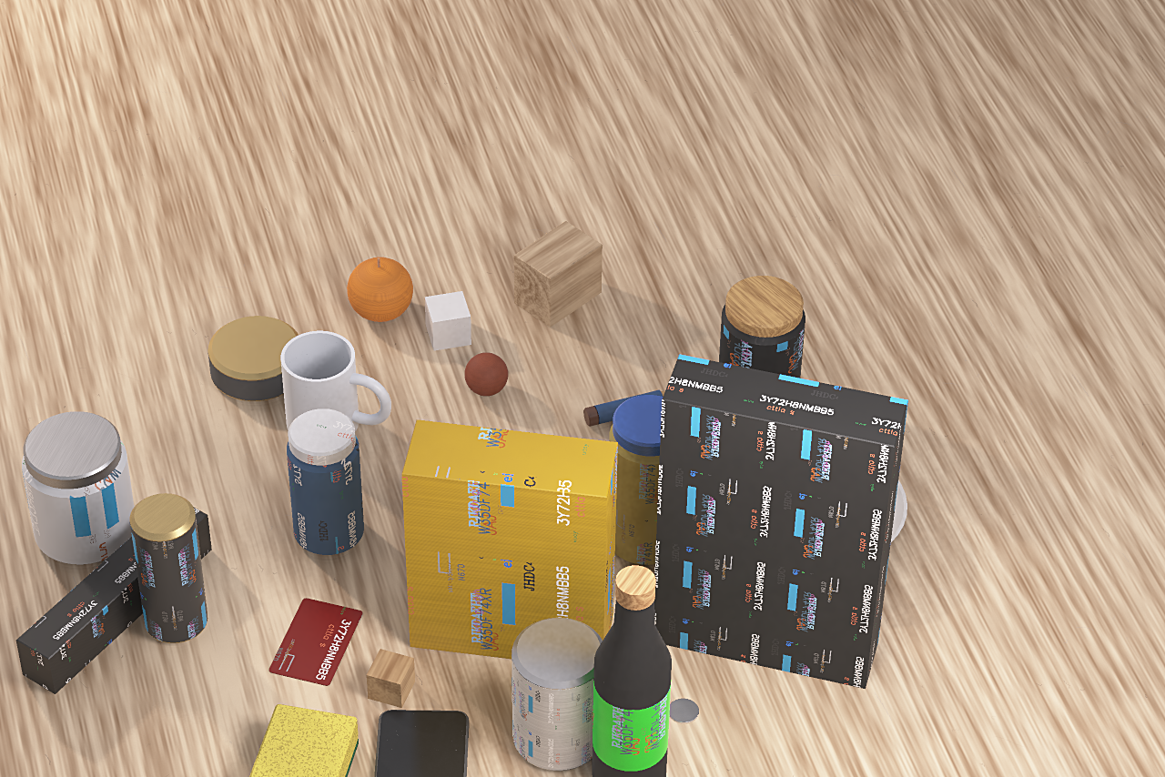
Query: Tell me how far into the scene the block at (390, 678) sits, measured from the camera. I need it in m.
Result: 2.35
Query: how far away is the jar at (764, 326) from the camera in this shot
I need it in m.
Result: 2.53
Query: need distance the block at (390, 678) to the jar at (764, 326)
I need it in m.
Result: 0.46
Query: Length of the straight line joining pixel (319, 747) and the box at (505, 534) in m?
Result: 0.22
